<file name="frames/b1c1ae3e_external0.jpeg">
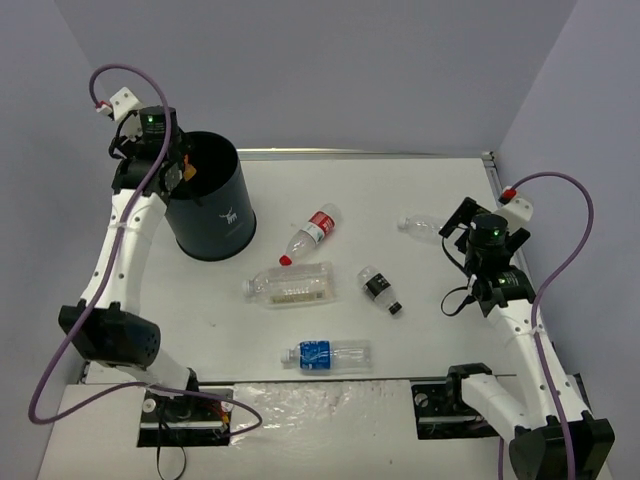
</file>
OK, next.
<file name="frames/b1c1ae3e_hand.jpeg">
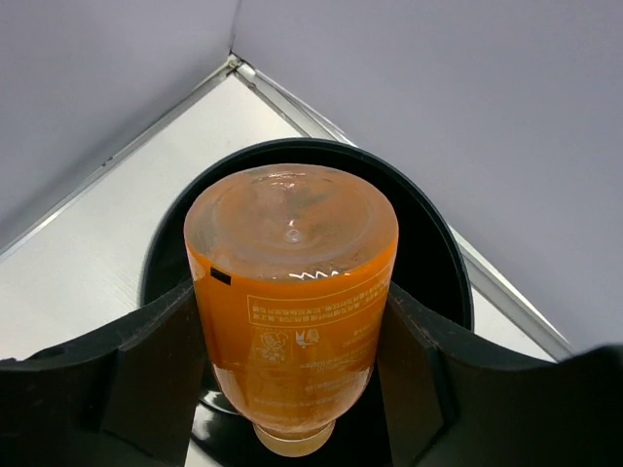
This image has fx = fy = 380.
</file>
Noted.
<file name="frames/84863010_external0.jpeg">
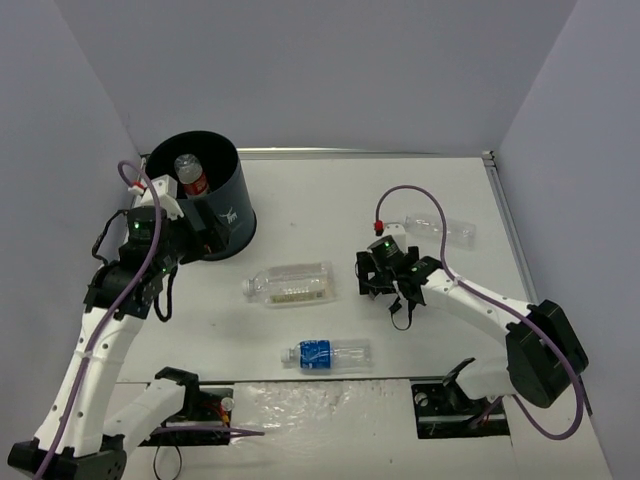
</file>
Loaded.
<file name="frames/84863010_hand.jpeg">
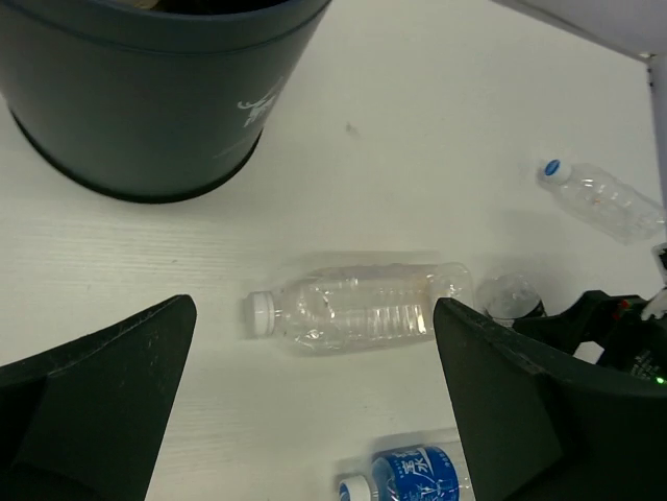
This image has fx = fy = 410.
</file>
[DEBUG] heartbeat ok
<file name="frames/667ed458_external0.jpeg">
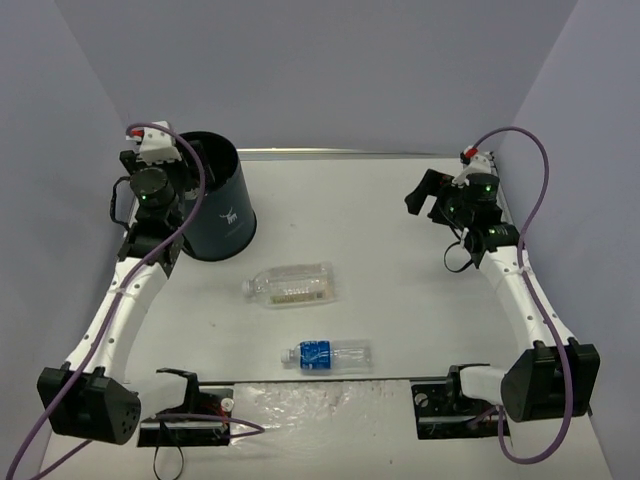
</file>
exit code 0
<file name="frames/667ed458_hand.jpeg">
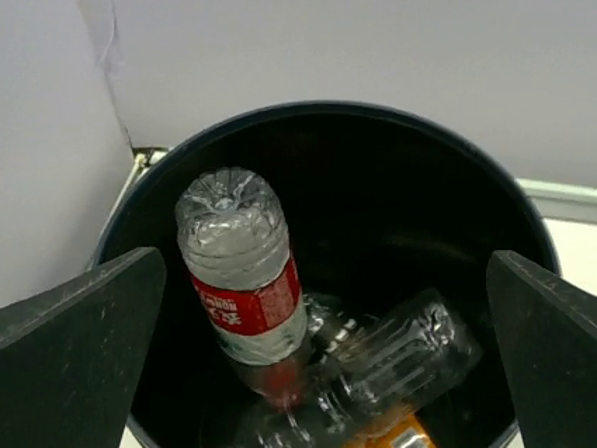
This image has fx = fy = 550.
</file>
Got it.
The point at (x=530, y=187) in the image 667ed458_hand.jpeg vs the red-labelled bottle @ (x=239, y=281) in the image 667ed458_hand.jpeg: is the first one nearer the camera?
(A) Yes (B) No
(B)
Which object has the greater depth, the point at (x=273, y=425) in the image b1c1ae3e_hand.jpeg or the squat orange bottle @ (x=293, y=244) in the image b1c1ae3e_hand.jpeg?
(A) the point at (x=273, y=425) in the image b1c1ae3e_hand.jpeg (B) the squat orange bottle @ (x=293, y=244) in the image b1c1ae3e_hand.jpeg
(A)
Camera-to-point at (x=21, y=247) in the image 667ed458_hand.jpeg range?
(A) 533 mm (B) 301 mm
(A)
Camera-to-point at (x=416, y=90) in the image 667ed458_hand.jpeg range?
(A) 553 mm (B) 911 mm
(A)
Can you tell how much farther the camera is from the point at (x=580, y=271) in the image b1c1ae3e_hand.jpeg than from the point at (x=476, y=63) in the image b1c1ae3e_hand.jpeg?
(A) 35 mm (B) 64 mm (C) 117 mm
(C)
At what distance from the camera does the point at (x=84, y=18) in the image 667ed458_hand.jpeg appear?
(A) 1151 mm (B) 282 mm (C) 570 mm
(C)
